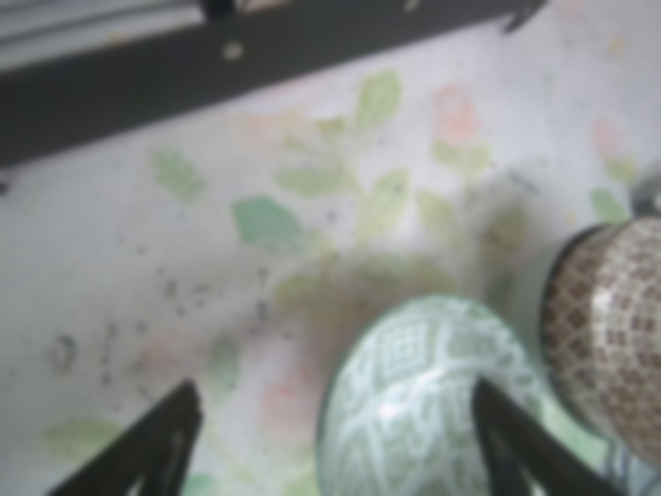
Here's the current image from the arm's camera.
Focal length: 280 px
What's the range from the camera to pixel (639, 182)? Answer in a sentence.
From where the picture was taken, pixel (639, 182) is about 248 millimeters away.

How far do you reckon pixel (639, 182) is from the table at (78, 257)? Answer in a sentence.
Measured in 3D, the distance from pixel (639, 182) to the table at (78, 257) is 436 millimeters.

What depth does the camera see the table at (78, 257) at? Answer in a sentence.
Seen from the camera, the table at (78, 257) lies at a depth of 154 millimeters.

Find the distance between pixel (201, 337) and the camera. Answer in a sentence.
The distance from the camera to pixel (201, 337) is 165 millimeters.

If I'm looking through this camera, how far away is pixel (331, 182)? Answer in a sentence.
Pixel (331, 182) has a depth from the camera of 186 millimeters.

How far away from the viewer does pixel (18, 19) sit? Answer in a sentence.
The distance from the camera to pixel (18, 19) comes out to 149 millimeters.

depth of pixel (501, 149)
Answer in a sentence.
From the lens, pixel (501, 149) is about 218 millimeters away.

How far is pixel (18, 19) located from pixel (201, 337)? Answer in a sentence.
The segment joining pixel (18, 19) and pixel (201, 337) has a length of 188 millimeters.

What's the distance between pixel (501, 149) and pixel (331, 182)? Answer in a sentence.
The straight-line distance between pixel (501, 149) and pixel (331, 182) is 143 millimeters.

